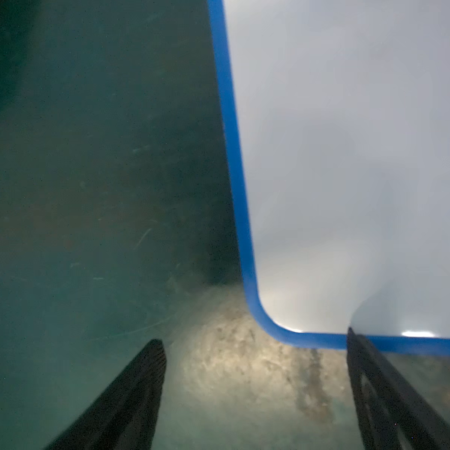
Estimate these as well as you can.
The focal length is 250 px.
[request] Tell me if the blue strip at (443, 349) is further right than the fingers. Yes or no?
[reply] Yes
